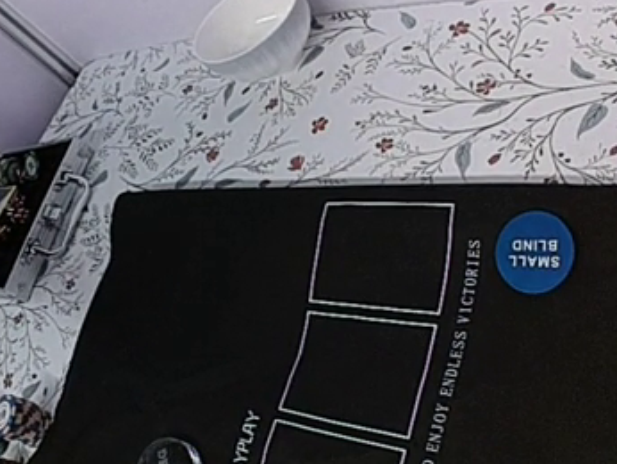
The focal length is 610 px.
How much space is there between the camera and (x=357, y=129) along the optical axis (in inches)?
19.16

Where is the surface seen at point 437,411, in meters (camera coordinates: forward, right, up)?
(0.335, 0.075, -0.102)

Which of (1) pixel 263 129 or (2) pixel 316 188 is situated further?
(1) pixel 263 129

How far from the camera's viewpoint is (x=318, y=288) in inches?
16.37

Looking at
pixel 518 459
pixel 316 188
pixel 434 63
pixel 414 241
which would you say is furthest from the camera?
pixel 434 63

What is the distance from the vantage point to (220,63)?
0.523m

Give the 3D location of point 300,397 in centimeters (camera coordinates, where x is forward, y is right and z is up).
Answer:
(38.8, -0.5, -10.8)

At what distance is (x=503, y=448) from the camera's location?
30.4cm

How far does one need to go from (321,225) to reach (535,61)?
8.02 inches

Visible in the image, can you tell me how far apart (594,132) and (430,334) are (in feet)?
0.566

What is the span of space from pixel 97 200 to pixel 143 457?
12.68 inches

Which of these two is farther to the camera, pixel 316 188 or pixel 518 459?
pixel 316 188

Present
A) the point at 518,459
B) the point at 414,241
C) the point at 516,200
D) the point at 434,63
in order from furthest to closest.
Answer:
the point at 434,63
the point at 414,241
the point at 516,200
the point at 518,459

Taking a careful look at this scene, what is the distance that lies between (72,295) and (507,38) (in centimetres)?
47.4

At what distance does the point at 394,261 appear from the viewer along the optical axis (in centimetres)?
39.2

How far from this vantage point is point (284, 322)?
421mm

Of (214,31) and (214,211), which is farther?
(214,31)

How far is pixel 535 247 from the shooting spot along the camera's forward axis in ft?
1.122

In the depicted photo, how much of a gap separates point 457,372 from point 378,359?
53 millimetres

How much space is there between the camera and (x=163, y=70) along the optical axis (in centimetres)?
71.4

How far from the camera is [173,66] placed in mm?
700

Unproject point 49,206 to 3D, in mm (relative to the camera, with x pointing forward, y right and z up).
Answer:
(641, -291, 30)

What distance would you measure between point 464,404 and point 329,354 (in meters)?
0.100
